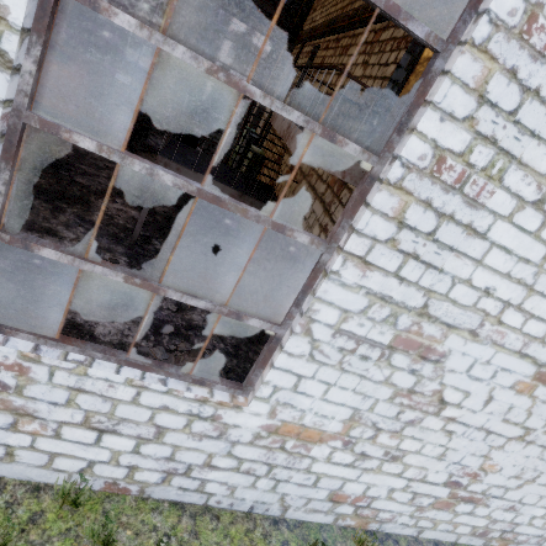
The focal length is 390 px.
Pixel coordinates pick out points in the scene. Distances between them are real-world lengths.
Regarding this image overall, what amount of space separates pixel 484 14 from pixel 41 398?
17.6 feet

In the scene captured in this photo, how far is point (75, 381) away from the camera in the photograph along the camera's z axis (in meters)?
4.21

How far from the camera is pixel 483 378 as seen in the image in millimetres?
4861

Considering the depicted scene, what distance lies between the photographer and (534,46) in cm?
308

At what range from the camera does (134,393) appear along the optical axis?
4.36 meters

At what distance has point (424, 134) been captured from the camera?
3.35 metres

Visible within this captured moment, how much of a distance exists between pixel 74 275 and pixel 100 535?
180 inches

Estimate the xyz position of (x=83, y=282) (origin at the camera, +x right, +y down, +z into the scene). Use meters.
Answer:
(-3.42, 0.17, 7.56)

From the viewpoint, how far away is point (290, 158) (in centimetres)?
1082

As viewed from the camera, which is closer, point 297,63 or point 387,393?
point 387,393

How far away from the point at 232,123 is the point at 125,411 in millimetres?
36535

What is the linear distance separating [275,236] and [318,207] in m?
2.20

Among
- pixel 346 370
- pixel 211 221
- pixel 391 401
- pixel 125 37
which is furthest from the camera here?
pixel 125 37

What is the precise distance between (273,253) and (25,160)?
683cm

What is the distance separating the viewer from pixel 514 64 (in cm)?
314

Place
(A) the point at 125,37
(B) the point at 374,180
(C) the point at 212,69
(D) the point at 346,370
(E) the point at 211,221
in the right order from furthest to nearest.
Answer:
(A) the point at 125,37 → (E) the point at 211,221 → (D) the point at 346,370 → (B) the point at 374,180 → (C) the point at 212,69

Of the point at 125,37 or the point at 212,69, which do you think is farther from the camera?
the point at 125,37

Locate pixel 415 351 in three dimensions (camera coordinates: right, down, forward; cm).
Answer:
(170, 92, 452)

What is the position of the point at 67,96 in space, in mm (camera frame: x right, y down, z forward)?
(-7521, -6541, 15216)

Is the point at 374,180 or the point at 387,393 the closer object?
the point at 374,180

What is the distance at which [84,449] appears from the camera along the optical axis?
465 cm

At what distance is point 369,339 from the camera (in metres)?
4.36

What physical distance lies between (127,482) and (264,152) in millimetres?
12485
